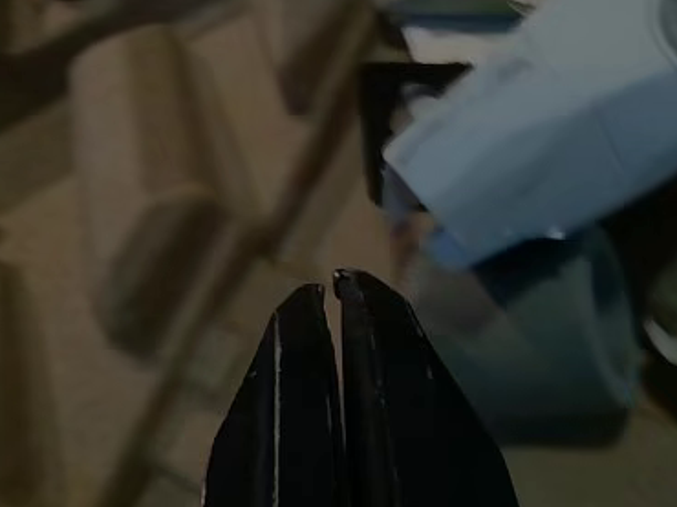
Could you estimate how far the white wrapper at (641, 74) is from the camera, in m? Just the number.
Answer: 0.092
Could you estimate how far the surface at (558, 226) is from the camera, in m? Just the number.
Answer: 0.103
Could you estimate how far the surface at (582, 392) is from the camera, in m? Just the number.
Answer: 0.119
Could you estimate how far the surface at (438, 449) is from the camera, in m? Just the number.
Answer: 0.075
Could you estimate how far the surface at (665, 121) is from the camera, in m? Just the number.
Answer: 0.092
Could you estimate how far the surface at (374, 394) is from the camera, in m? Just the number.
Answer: 0.080
